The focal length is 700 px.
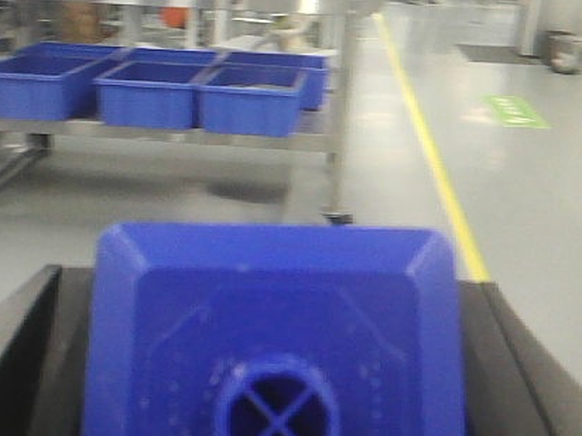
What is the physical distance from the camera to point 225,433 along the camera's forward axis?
0.256 feet

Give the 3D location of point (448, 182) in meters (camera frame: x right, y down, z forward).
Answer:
(0.646, -0.147, 2.953)

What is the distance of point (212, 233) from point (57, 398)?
2.9cm

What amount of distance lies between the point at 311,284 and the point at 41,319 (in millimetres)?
39

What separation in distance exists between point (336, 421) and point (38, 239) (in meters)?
2.251

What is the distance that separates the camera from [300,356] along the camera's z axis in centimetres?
8.2

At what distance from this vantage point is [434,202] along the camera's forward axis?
2.756 meters

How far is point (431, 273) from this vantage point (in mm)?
85

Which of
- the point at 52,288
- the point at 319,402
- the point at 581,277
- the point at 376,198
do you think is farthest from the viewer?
the point at 376,198

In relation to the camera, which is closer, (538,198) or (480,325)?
(480,325)

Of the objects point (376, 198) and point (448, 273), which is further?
point (376, 198)

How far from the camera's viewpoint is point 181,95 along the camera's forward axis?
2.201m

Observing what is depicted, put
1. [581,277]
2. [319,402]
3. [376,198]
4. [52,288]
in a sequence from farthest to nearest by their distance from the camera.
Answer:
1. [376,198]
2. [581,277]
3. [52,288]
4. [319,402]

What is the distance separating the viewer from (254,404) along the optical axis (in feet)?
0.263

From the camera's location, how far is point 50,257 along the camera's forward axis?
1977 mm

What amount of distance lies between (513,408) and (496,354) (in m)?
0.010

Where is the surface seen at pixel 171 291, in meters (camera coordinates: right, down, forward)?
(-0.014, 0.008, 0.080)

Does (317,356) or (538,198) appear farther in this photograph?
(538,198)

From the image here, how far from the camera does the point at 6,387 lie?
8.2cm

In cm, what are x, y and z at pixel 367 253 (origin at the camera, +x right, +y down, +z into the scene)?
(0.9, 0.4, 8.6)

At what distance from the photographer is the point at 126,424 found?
0.079m

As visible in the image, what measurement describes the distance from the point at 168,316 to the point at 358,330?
2.2cm
